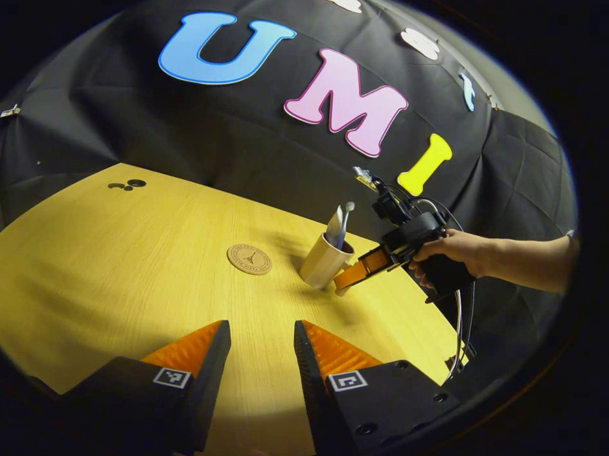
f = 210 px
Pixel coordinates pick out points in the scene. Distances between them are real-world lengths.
<question>Give me the direct distance from the spot at pixel (125, 146) to the spot at pixel (340, 103).</question>
<answer>66.0 cm.</answer>
<question>How far away from the viewer does the spot at pixel (350, 104) sit?</question>
<answer>50.6 cm.</answer>
<question>Work out whether the spot at pixel (308, 344) or the spot at pixel (340, 103) is the more distant one.</question>
<answer>The spot at pixel (340, 103).</answer>
<question>The spot at pixel (92, 213) is less than 10 cm from camera, true?</question>
<answer>No.</answer>
<question>What's the depth of the spot at pixel (125, 146) in this frame?</question>
<answer>40.1 cm.</answer>
<question>What distance is the spot at pixel (298, 169) from the camera at?</question>
<answer>62.5 cm.</answer>
<question>How far back from the lens is the spot at pixel (372, 355)?</question>
<answer>28.0 cm.</answer>
